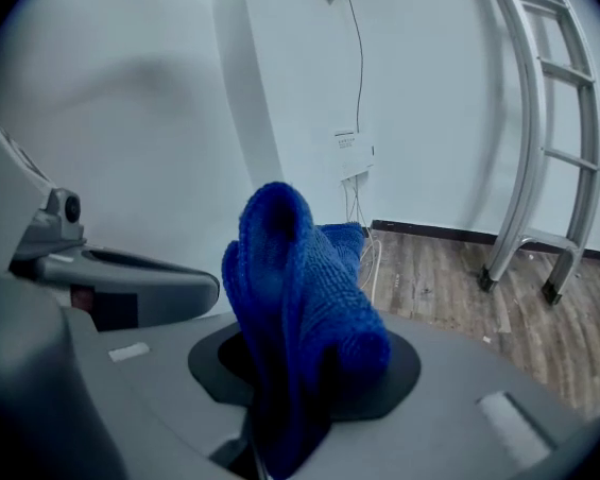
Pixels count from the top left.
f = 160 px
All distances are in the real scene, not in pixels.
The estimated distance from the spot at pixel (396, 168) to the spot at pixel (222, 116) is 919 millimeters.
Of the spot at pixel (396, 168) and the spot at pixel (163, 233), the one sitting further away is the spot at pixel (396, 168).
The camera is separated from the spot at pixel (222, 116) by 290 millimeters.
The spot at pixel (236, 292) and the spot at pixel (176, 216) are 314 millimeters apart.
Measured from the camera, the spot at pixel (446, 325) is 479 millimeters away.
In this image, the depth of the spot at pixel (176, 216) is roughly 278 millimeters.
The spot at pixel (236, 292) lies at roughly 64 millimeters from the camera.
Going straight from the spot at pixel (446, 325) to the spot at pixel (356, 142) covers 885 millimeters.
